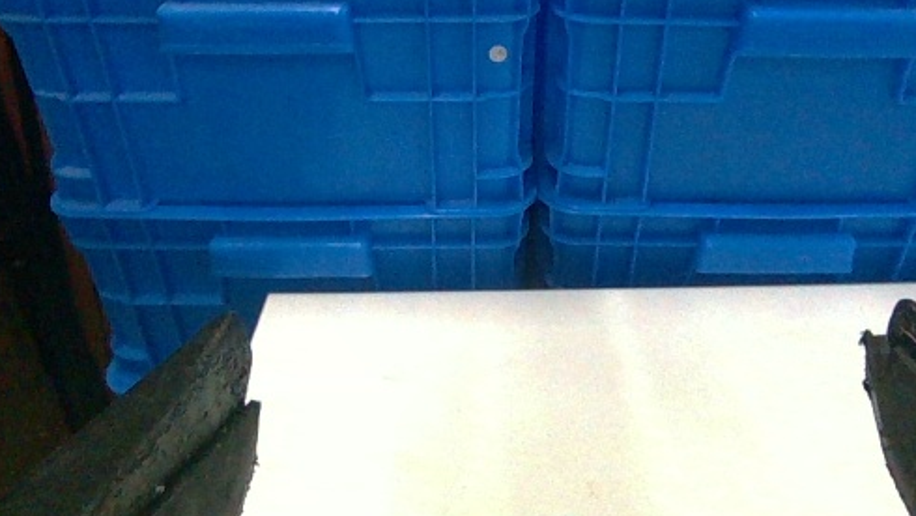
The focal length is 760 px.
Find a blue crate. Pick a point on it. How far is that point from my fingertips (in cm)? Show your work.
Where the fingertips would meet: pixel (567, 341), depth ≈ 10.0 cm
Blue crate: pixel (262, 32), depth ≈ 40.0 cm
Ahead = object depth - fingertip depth = 40.0 - 10.0 = 30.0 cm
Right of the fingertips ≈ -13.5 cm
Down from the fingertips ≈ -9.6 cm
Distance = √(ahead² + right² + down²) = √(30.0² + (-13.5)² + (-9.6)²) = 34.3 cm
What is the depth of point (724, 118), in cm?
45.5
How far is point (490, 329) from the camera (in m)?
0.461
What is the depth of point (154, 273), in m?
0.498
